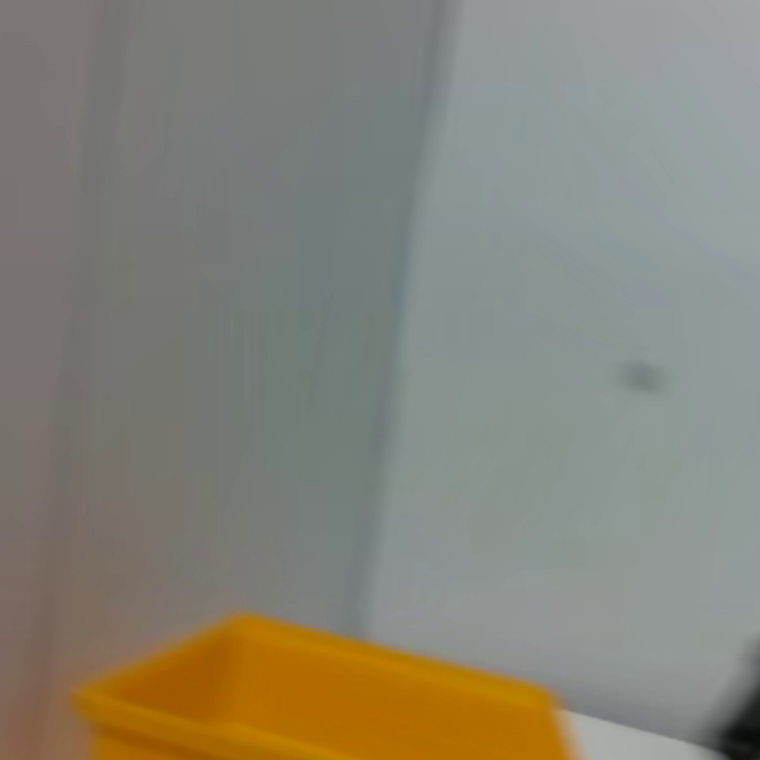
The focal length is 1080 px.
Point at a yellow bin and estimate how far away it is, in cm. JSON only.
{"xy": [266, 721], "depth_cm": 58.8}
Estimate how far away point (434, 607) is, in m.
0.893
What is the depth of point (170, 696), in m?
0.541
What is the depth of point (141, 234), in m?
0.539
